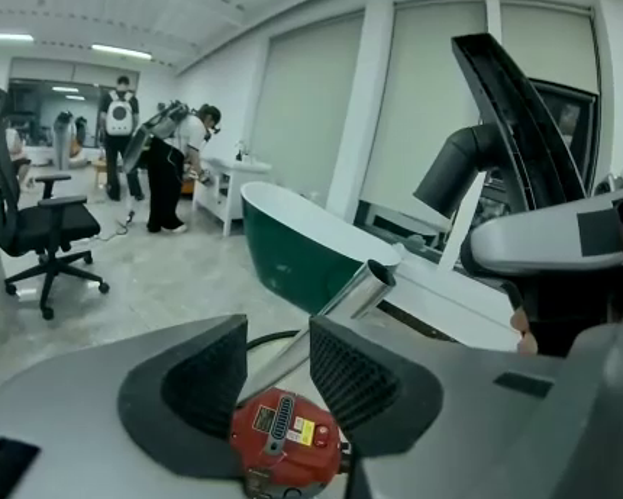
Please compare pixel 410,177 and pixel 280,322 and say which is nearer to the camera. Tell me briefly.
Pixel 280,322 is closer to the camera.
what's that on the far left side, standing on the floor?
a black office chair
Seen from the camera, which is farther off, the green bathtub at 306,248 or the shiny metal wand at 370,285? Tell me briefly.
The farther one is the green bathtub.
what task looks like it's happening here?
it looks like someone is handling a vacuum cleaner's metal tube and black nozzle with grippers.
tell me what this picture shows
a wide-angle view past gray and black gripper jaws into a bright room with a tub, an office chair, a metal tube, a red machine and a few people in the background.
